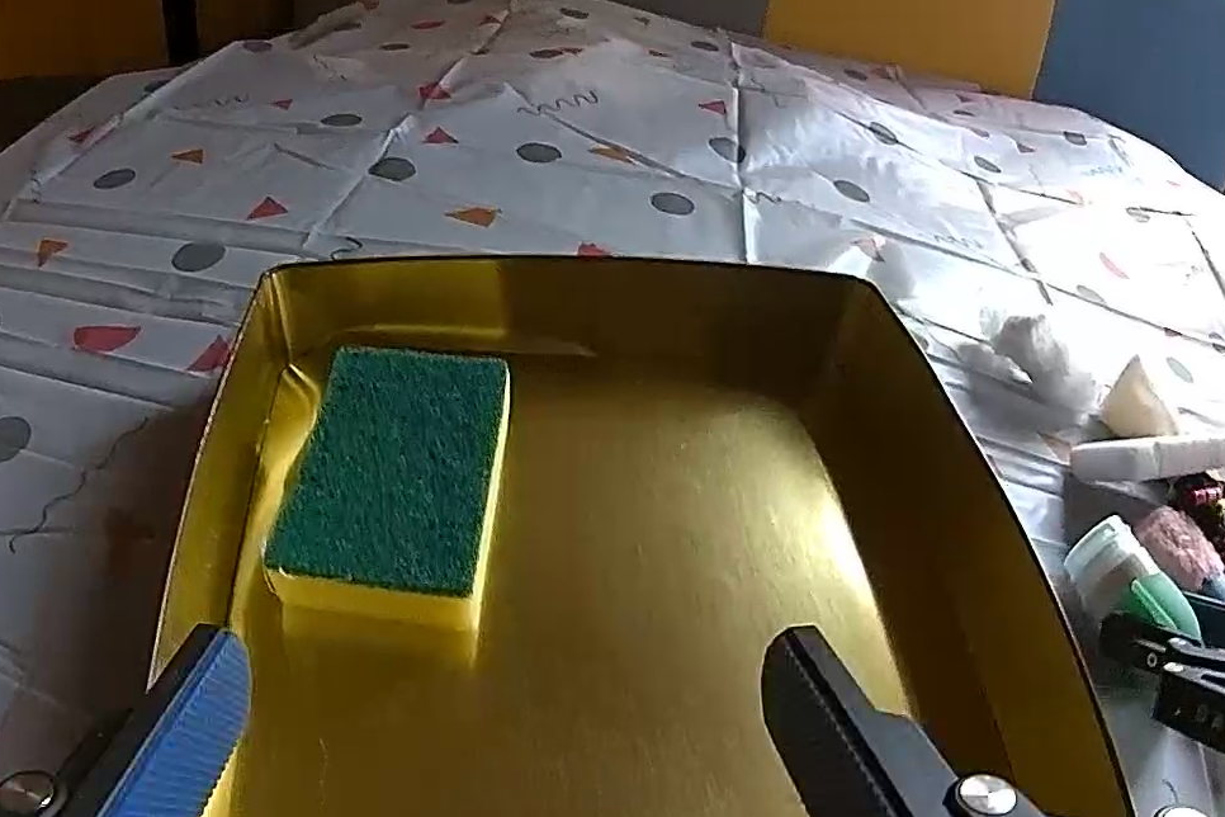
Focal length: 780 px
<question>If the green-topped yellow sponge were slid sideways to the nearer side edge of the photo, which edge would it reach, right or left?</question>
<answer>left</answer>
<question>To place a cup beside the small bottle located at (1108, 570) on the side away from the green-topped yellow sponge, should it go right or left of the small bottle located at (1108, 570) in the image?</question>
<answer>right</answer>
